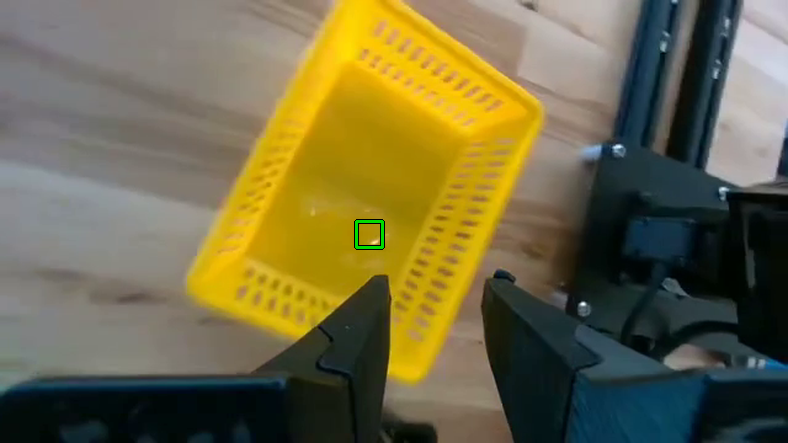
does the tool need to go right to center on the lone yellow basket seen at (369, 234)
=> no
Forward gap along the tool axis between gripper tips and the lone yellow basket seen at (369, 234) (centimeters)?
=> roughly 12.4 cm
